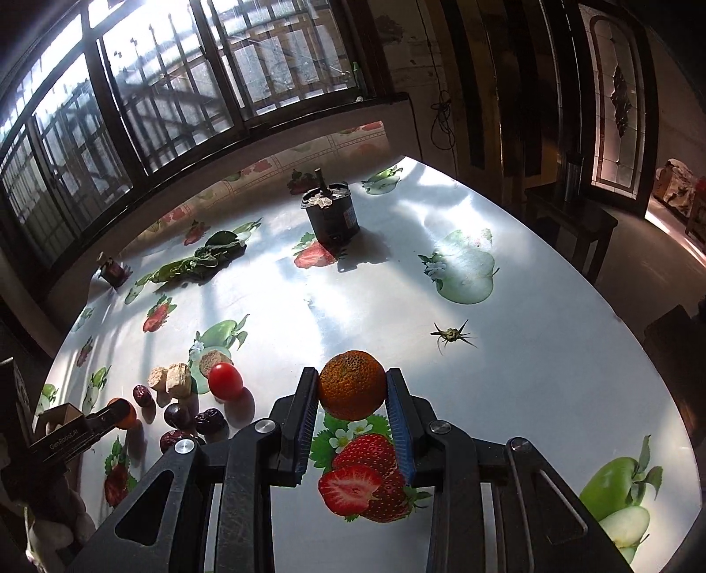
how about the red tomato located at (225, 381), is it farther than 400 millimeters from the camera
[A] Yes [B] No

[B]

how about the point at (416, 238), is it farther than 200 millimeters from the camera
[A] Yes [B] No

[A]

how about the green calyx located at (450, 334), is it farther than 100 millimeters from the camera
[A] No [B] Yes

[B]

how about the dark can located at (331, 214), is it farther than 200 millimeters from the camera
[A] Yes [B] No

[A]

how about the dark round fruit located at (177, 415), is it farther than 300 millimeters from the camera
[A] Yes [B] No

[B]

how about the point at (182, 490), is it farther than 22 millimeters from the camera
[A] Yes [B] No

[A]

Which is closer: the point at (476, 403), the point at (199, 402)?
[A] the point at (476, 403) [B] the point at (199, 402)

[A]

